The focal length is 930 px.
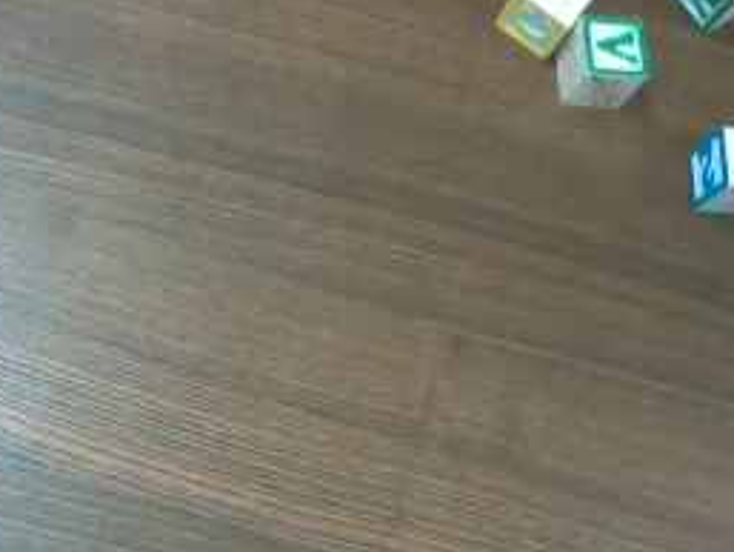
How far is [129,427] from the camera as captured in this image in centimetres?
36.1

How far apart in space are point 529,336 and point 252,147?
0.481ft

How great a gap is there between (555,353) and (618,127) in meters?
0.12

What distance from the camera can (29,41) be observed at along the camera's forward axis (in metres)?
0.41

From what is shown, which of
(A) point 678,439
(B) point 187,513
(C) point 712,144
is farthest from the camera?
(C) point 712,144

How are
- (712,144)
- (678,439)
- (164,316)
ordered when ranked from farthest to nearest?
(712,144)
(678,439)
(164,316)

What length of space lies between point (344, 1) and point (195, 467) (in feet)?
0.75

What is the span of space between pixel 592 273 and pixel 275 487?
0.561 feet

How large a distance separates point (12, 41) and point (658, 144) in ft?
0.99

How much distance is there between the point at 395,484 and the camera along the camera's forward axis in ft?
1.23

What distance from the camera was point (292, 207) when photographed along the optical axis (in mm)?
404

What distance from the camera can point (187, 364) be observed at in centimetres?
37.3

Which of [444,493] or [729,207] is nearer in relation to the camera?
[444,493]

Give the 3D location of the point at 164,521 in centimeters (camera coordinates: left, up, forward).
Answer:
(7.9, -9.5, 35.2)

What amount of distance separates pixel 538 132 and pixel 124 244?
0.645 feet

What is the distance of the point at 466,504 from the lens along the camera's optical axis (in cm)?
37.7

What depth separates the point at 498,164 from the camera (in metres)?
0.43

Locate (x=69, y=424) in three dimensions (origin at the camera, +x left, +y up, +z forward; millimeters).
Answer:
(117, -58, 357)

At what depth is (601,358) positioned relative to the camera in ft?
1.34

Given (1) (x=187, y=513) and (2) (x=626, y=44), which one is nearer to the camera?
(1) (x=187, y=513)

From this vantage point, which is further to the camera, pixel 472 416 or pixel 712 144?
pixel 712 144

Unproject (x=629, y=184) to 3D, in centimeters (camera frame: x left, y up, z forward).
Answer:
(-12.2, 4.2, 44.0)

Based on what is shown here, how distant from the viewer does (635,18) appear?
0.47 metres
